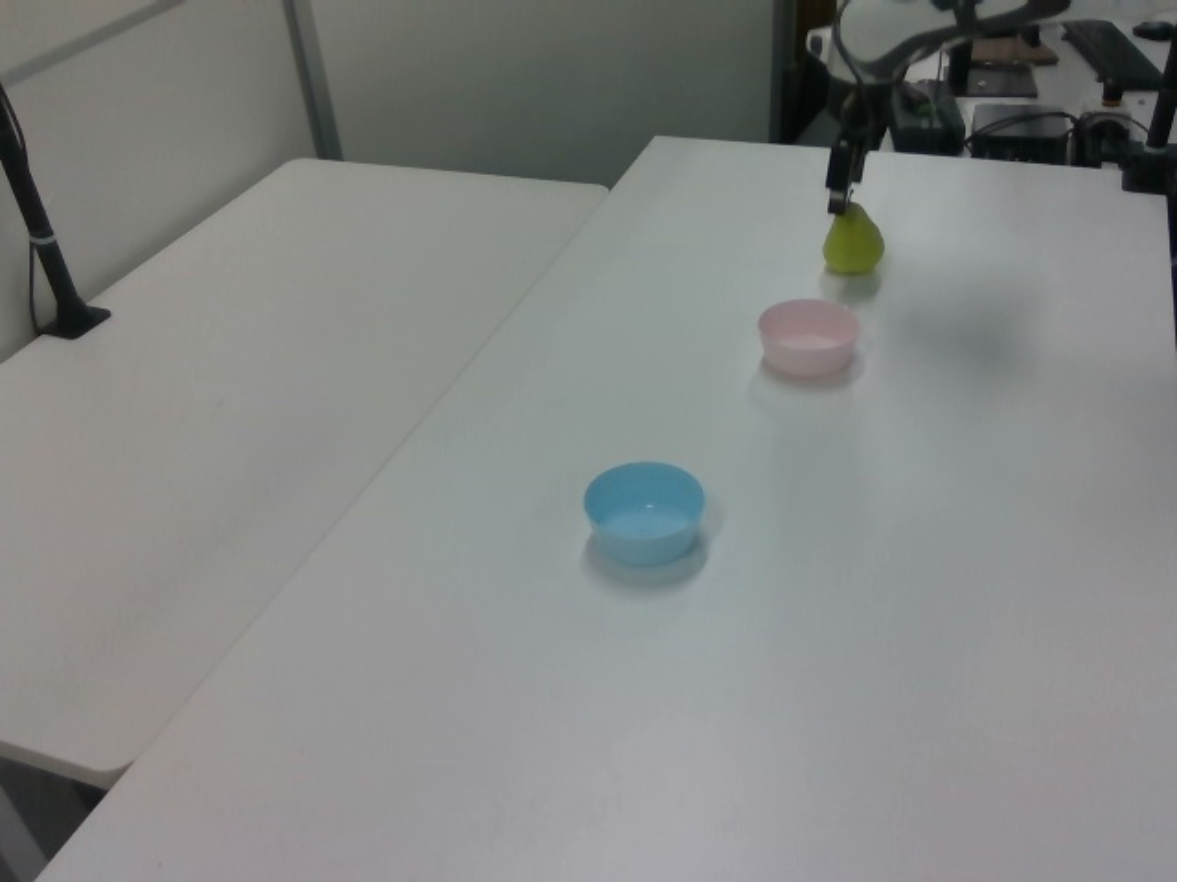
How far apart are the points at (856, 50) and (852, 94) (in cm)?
16.0
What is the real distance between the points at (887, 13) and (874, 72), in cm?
6.9
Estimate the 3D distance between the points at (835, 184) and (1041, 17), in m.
0.356
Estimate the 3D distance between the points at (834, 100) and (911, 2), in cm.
23.5
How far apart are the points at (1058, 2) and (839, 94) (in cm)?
33.7
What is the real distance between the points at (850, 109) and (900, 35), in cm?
20.2
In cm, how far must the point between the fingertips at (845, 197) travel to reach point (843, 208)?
5.2
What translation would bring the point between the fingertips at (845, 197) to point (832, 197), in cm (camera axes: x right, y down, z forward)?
-2.7, 1.0, -4.8
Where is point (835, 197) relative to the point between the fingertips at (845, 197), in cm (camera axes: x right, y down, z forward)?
-2.4, 1.2, -5.7
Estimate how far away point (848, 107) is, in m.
1.338
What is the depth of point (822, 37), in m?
1.341
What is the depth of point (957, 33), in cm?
110.0
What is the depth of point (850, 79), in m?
1.310
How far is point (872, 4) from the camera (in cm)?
114.3
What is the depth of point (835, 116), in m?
1.356
